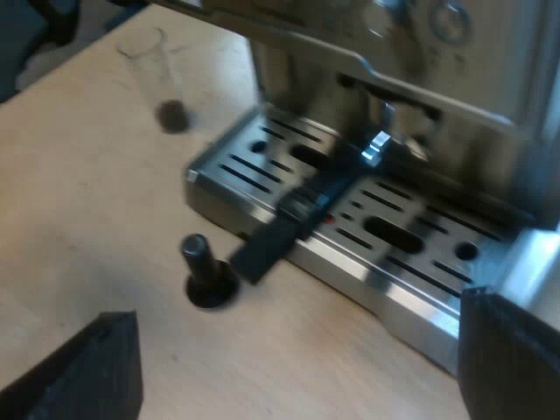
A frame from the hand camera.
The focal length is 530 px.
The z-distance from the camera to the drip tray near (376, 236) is 449 mm.
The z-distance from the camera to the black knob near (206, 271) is 459 mm.
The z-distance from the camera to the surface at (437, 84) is 264 mm.
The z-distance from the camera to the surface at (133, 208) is 576 mm.
